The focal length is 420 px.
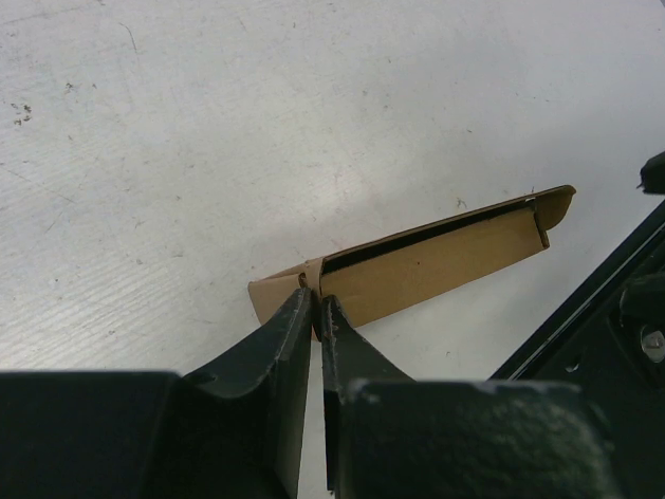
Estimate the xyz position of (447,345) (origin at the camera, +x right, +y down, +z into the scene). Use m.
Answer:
(0.073, 0.060, 0.262)

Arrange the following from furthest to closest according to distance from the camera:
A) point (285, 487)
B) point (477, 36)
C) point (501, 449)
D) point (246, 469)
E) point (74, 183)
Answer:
point (477, 36) > point (74, 183) > point (285, 487) > point (246, 469) > point (501, 449)

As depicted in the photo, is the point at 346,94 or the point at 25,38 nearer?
the point at 25,38

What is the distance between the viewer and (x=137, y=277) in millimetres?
204

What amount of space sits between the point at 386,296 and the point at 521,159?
0.752 ft

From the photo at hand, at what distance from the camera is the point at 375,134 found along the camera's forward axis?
279 mm

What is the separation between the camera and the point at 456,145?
30.4cm

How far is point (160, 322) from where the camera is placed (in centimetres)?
20.3

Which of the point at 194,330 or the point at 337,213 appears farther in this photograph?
the point at 337,213

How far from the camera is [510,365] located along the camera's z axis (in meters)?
0.28

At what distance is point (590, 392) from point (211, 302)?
27.2 centimetres

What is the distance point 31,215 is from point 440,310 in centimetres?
23.0

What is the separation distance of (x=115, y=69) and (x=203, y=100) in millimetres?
48

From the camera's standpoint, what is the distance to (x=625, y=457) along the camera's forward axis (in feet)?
0.96

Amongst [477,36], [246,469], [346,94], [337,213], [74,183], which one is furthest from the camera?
[477,36]

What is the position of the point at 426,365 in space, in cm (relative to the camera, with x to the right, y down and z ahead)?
(5.7, 7.1, 25.3)

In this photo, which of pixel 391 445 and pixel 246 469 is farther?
pixel 246 469

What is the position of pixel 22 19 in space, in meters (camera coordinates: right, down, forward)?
(-0.160, -0.119, 0.213)

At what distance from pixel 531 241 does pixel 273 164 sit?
0.15 metres

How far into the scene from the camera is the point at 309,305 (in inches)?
5.31

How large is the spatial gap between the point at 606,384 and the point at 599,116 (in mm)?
238

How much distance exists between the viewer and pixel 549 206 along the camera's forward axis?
0.647ft

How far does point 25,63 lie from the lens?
0.684 ft
